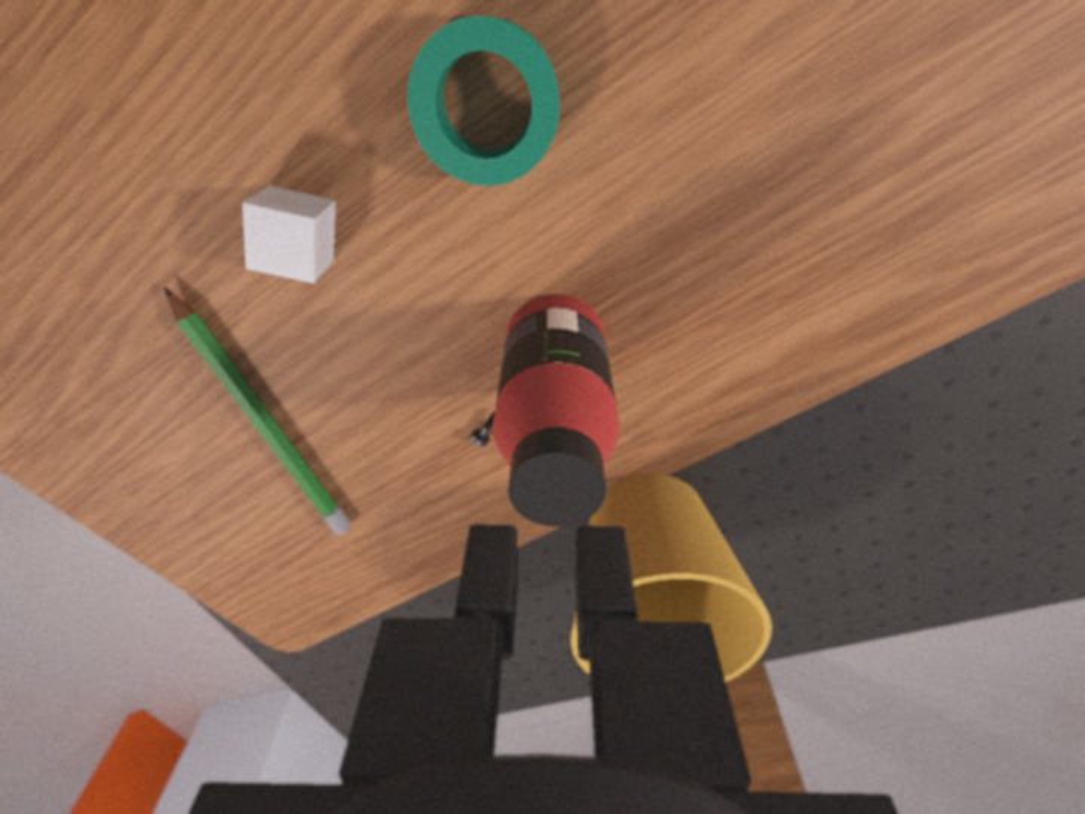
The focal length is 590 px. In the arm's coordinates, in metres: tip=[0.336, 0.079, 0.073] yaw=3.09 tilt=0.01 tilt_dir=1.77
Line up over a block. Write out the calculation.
Block: pixel (288, 232)
Spot straight below the gripper: (548, 283)
Error right in the picture ≈ -0.094 m
Error up in the picture ≈ 0.029 m
Picture right, in the arm's axes = (cos(yaw), sin(yaw)) = (cos(3.09), sin(3.09)) = (-0.999, 0.052)
Picture up, in the arm's axes = (-sin(yaw), cos(yaw)) = (-0.052, -0.999)
Move = error right × picture right + error up × picture up = -0.094 × (-0.999, 0.052) + 0.029 × (-0.052, -0.999) = (0.092, -0.034) m
Goal = tip + move = (0.336, 0.079) + (0.092, -0.034) = (0.428, 0.045) m
Distance to move = √(0.092² + (-0.034)²) = 0.098 m
Already lined up (within 0.02 m)? 0.098 ≥ 0.02, so no
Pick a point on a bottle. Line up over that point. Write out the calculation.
Bottle: pixel (556, 410)
Spot straight below the gripper: (548, 283)
Error right in the picture ≈ 0.004 m
Error up in the picture ≈ -0.010 m
Picture right, in the arm's axes = (cos(yaw), sin(yaw)) = (cos(3.09), sin(3.09)) = (-0.999, 0.052)
Picture up, in the arm's axes = (-sin(yaw), cos(yaw)) = (-0.052, -0.999)
Move = error right × picture right + error up × picture up = 0.004 × (-0.999, 0.052) + (-0.010) × (-0.052, -0.999) = (-0.003, 0.010) m
Goal = tip + move = (0.336, 0.079) + (-0.003, 0.010) = (0.333, 0.089) m
Distance to move = √((-0.003)² + 0.010²) = 0.010 m
Already lined up (within 0.02 m)? 0.010 < 0.02, so yes
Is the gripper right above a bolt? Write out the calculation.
Bolt: pixel (482, 433)
Spot straight below the gripper: (548, 283)
Error right in the picture ≈ -0.031 m
Error up in the picture ≈ -0.074 m
Picture right, in the arm's axes = (cos(yaw), sin(yaw)) = (cos(3.09), sin(3.09)) = (-0.999, 0.052)
Picture up, in the arm's axes = (-sin(yaw), cos(yaw)) = (-0.052, -0.999)
Move = error right × picture right + error up × picture up = -0.031 × (-0.999, 0.052) + (-0.074) × (-0.052, -0.999) = (0.035, 0.072) m
Goal = tip + move = (0.336, 0.079) + (0.035, 0.072) = (0.371, 0.151) m
Distance to move = √(0.035² + 0.072²) = 0.080 m
Lined up (within 0.02 m)? 0.080 ≥ 0.02, so no
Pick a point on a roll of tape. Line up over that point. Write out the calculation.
Roll of tape: pixel (436, 115)
Spot straight below the gripper: (548, 283)
Error right in the picture ≈ -0.037 m
Error up in the picture ≈ 0.066 m
Picture right, in the arm's axes = (cos(yaw), sin(yaw)) = (cos(3.09), sin(3.09)) = (-0.999, 0.052)
Picture up, in the arm's axes = (-sin(yaw), cos(yaw)) = (-0.052, -0.999)
Move = error right × picture right + error up × picture up = -0.037 × (-0.999, 0.052) + 0.066 × (-0.052, -0.999) = (0.034, -0.068) m
Goal = tip + move = (0.336, 0.079) + (0.034, -0.068) = (0.370, 0.011) m
Distance to move = √(0.034² + (-0.068)²) = 0.076 m
Already lined up (within 0.02 m)? 0.076 ≥ 0.02, so no
